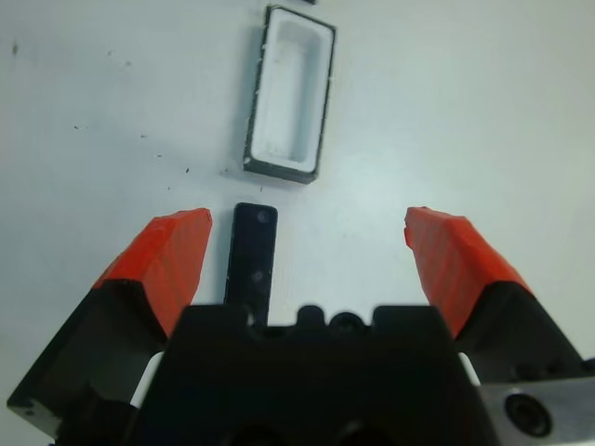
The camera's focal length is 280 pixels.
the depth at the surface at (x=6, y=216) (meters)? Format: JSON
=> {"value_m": 0.146}
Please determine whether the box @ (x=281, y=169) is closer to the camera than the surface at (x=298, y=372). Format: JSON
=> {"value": false}
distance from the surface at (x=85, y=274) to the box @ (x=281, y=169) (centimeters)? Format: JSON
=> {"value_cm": 12.9}
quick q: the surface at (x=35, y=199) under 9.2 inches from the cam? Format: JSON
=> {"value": true}
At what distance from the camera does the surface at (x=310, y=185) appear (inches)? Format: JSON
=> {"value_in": 7.9}
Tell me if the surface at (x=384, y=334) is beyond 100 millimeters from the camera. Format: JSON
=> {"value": false}
